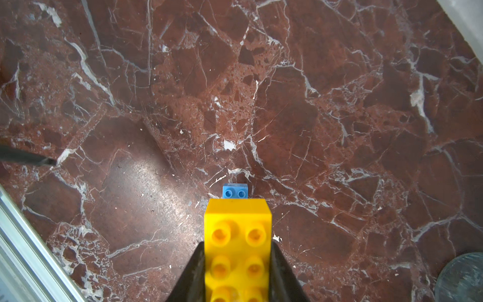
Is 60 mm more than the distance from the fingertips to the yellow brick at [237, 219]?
Yes

